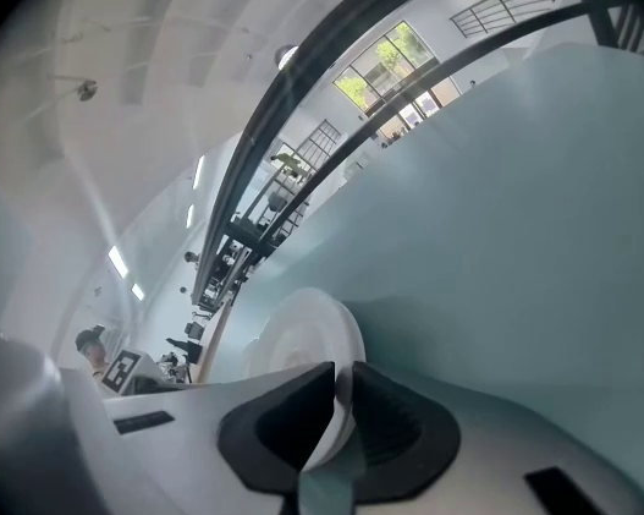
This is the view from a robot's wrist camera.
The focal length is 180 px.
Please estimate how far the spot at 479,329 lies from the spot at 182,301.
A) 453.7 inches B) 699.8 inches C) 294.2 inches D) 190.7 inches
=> C
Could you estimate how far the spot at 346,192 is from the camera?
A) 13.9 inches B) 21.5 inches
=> A
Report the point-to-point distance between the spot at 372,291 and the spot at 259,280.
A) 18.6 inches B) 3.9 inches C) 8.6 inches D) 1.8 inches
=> A
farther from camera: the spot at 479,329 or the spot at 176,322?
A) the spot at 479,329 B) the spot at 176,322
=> B
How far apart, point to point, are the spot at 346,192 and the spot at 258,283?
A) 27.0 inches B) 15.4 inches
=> B
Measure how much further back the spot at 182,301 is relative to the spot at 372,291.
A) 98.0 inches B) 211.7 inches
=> B
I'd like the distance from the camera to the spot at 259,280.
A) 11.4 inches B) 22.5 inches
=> B
